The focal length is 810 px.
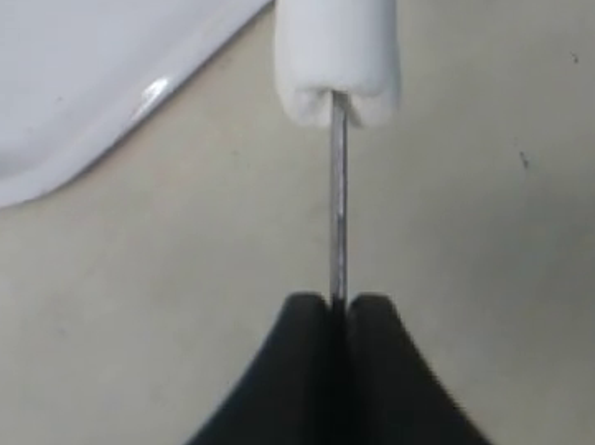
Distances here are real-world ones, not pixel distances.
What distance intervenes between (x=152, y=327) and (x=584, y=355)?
110mm

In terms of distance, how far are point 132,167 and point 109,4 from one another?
4.6 centimetres

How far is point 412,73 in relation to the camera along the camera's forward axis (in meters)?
0.226

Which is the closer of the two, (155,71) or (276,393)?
(276,393)

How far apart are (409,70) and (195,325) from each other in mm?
92

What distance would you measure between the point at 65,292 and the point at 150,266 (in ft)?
0.065

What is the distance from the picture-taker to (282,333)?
0.104m

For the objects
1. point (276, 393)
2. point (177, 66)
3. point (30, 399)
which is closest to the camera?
point (276, 393)

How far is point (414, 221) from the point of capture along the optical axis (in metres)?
0.215

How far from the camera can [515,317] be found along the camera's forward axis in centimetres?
21.3

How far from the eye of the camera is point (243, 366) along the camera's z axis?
0.646ft

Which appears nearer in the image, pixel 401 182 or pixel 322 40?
pixel 322 40

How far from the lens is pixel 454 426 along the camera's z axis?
0.084m

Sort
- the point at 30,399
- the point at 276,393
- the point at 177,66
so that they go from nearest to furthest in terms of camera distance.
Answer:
1. the point at 276,393
2. the point at 30,399
3. the point at 177,66

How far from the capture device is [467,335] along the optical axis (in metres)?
0.209

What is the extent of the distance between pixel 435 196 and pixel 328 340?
0.399ft

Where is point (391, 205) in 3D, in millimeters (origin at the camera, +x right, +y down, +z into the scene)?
(25, -5, 215)

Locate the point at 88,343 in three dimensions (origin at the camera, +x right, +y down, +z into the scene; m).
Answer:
(-0.047, 0.027, 0.192)

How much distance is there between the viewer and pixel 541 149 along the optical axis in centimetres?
22.8

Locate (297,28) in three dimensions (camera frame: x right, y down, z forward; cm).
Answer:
(0.0, -2.6, 10.6)

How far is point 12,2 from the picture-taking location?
0.682 ft

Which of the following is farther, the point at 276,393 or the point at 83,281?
the point at 83,281

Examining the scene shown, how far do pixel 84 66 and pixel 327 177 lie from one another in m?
0.068
